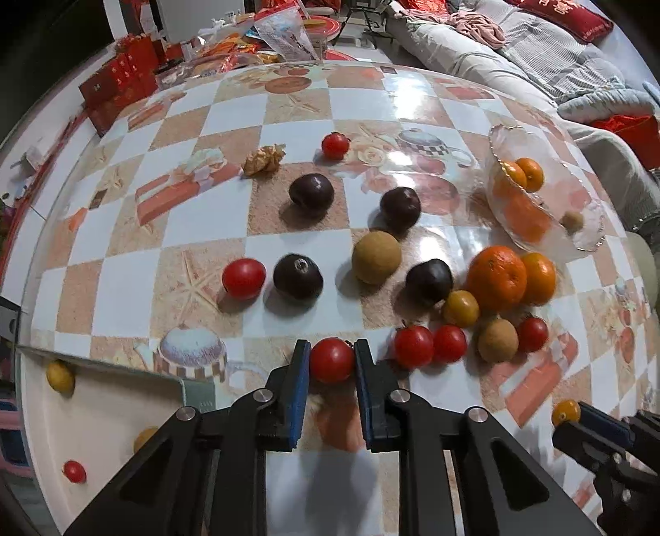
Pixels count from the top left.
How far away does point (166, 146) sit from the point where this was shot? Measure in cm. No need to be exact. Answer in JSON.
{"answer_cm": 19}
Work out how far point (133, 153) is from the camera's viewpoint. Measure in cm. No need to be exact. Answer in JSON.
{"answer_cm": 19}
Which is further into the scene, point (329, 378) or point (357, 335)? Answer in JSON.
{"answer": "point (357, 335)"}
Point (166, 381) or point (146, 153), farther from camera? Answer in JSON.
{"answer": "point (146, 153)"}
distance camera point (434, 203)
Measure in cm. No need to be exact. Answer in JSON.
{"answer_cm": 17}
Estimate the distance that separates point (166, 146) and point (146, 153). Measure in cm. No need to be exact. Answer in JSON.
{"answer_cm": 3}
